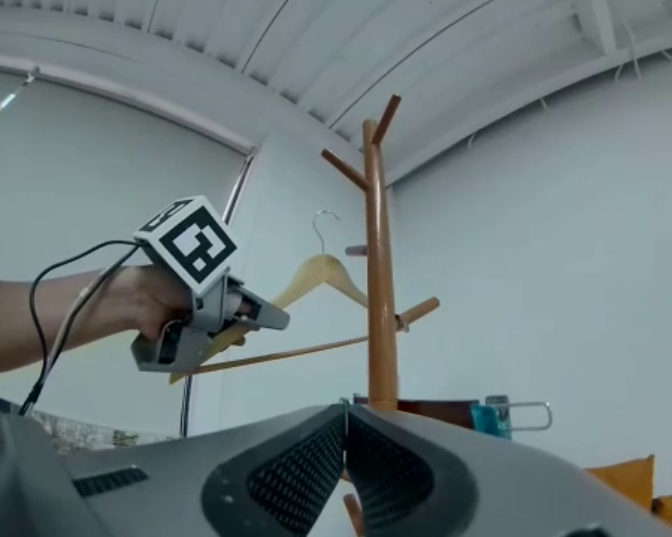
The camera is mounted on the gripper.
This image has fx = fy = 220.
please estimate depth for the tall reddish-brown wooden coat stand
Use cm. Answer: 26.8 cm
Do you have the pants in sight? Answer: nope
